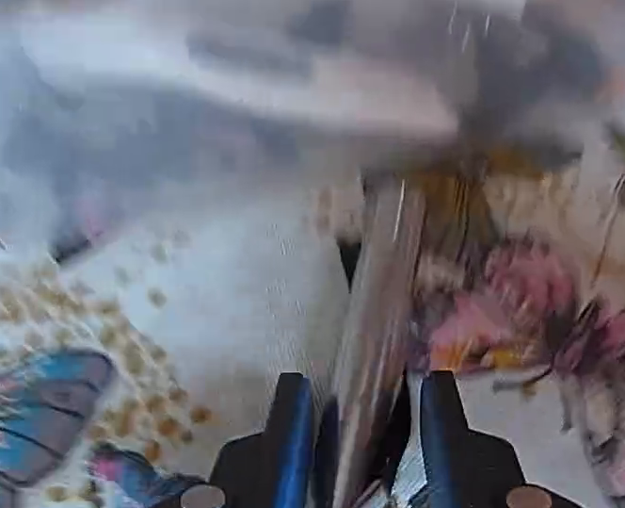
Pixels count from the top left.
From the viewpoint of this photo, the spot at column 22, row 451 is 12.1 cm away.
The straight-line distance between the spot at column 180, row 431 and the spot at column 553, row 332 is 9.8 cm.
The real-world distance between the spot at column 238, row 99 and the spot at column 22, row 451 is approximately 11.0 cm.
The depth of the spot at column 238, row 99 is 15.8 cm.
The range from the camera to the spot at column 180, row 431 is 12.7 cm.
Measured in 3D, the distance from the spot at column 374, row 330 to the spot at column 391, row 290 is 1.2 cm.
